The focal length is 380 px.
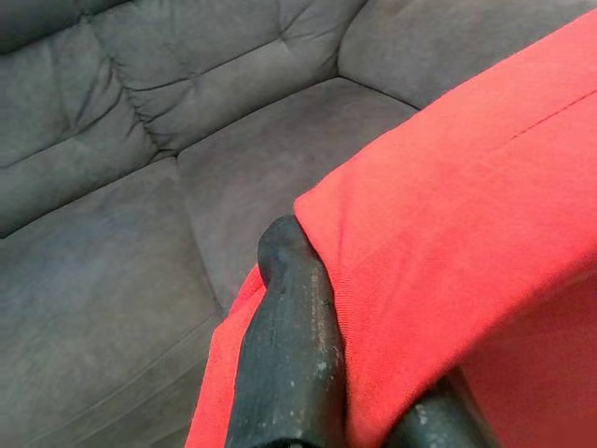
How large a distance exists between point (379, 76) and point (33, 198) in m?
0.776

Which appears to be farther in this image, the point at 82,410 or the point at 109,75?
the point at 109,75

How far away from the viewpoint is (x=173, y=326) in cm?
53.9

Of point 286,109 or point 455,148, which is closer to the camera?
point 455,148

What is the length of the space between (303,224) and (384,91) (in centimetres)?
75.5

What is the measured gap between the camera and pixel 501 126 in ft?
0.220

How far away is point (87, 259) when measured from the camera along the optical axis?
0.633 m

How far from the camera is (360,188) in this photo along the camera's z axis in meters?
0.078

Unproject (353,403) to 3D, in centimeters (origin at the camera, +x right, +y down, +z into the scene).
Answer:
(0.8, 2.7, 5.6)

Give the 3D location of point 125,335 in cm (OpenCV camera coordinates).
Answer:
(-24.7, 15.9, 53.4)

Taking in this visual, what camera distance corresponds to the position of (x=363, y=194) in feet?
0.249

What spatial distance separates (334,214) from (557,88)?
4.6 cm

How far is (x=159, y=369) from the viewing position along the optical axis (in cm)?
53.1

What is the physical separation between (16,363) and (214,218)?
0.341 meters

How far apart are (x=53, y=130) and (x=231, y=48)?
41.7cm

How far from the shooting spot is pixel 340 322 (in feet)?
0.203

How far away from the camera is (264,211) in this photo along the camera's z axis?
1.991 ft

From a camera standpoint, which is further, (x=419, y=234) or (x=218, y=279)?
(x=218, y=279)

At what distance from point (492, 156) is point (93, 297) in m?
0.628

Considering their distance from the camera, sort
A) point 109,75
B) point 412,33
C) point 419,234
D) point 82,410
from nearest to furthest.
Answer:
point 419,234, point 82,410, point 412,33, point 109,75

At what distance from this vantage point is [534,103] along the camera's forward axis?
0.220 feet

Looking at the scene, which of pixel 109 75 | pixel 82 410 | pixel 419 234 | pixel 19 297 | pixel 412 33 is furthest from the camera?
pixel 109 75

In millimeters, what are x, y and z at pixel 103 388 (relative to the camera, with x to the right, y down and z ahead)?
(-271, 227, 519)
